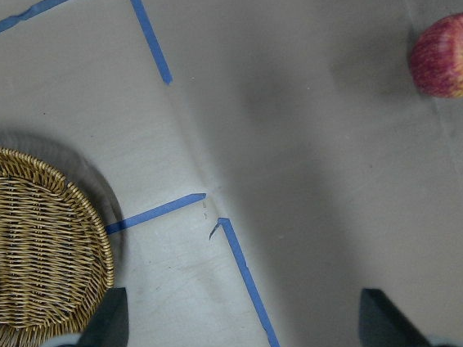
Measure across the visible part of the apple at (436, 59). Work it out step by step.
Actual size ~ 6.4 cm
Edge pixels: (436, 21), (436, 96)
Size in pixels = 96 - 21 = 75 px
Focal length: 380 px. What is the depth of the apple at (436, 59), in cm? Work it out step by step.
Depth = focal length * actual size / size in pixels = 380 * 6.4 / 75 = 32.4 cm
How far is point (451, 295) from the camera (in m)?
0.405
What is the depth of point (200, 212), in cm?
40.7
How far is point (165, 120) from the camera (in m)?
0.393
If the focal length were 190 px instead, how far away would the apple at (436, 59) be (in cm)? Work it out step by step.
Depth = focal length * actual size / size in pixels = 190 * 6.4 / 75 = 16.2 cm
